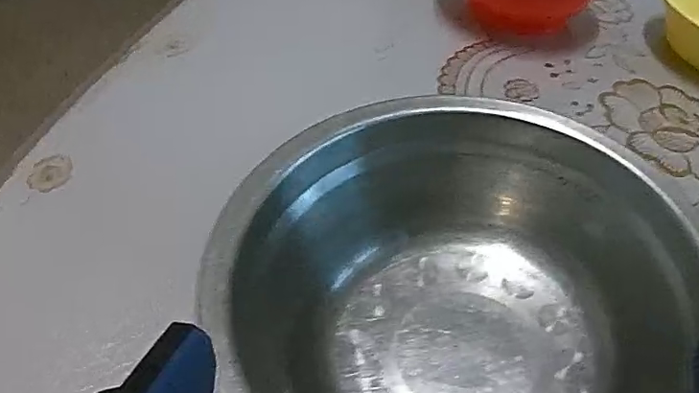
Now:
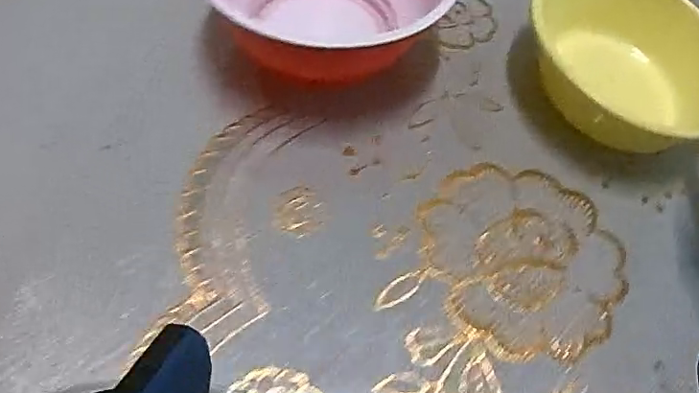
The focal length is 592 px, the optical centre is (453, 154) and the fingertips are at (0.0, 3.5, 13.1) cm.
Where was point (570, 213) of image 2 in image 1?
[697, 109]
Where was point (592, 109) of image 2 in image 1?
out of view
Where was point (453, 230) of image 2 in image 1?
[622, 109]
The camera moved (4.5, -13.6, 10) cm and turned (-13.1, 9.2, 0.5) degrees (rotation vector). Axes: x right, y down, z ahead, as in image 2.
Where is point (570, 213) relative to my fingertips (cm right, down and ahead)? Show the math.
In image 1: (697, 109)
Lens distortion: noticeable, but triangulation still works here
Corrected for the turn = (697, 109) rotated by (13.1, -9.2, -0.5) degrees = (599, -28)
Disparity in y = -28 - 213 = -241 px
Pixels from centre = -28 - 154 = -182 px
Depth = (focal length * move down - pixels from centre * move ahead) / disparity = (592 * (-13.6) - (-182) * 10) / (-241) = (-8051.2 - (-1820)) / (-241) = -6231.2 / (-241) = 25.9 cm
Right of the camera = (x - centre x) * depth / focal length = (570 - 453) * 25.9 / 592 = 5.1 cm
Down from the camera = (y - centre y) * depth / focal length = (213 - 154) * 25.9 / 592 = 2.6 cm
From the fingertips = (right, down, depth) - fingertips = (5.1, 2.6, 25.9) - (0.0, 3.5, 13.1) = (5.1, -0.9, 12.8) cm
Between the fingers? no
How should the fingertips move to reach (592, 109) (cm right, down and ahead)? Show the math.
In image 1: out of view, so can't triangulate
Depth by eye: about 25.2 cm
Right of the camera: about 6.1 cm
Down from the camera: about -2.0 cm
From the fingertips = (right, down, depth) - fingertips = (6.1, -2.0, 25.2) - (0.0, 3.5, 13.1) = (6.1, -5.5, 12.1) cm
Between the fingers? no
